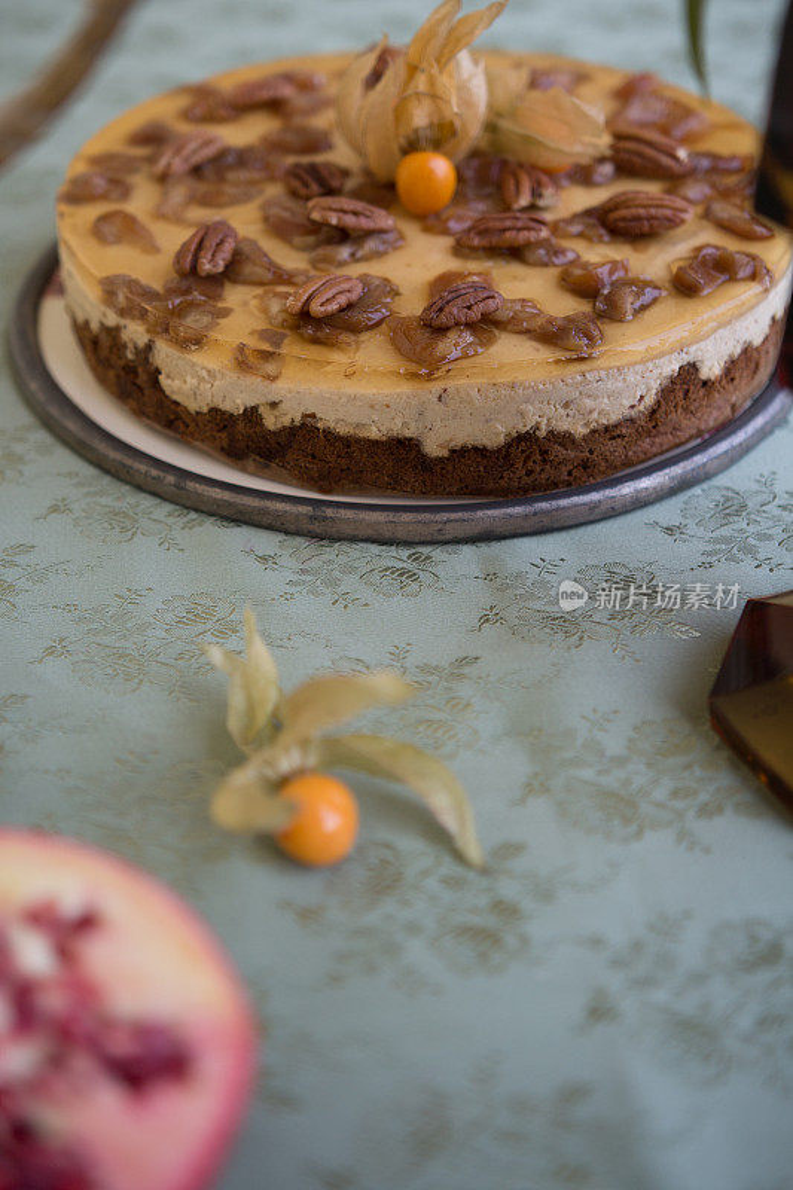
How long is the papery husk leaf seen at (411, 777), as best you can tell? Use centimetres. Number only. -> 4.5
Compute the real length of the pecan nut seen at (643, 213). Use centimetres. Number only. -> 2.6
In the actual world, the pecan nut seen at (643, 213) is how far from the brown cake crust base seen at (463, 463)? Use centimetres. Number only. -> 9.3
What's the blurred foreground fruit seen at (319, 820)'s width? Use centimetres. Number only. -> 1.8
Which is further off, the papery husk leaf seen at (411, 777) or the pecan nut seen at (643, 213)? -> pecan nut
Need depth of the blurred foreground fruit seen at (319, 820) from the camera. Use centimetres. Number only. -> 41.6
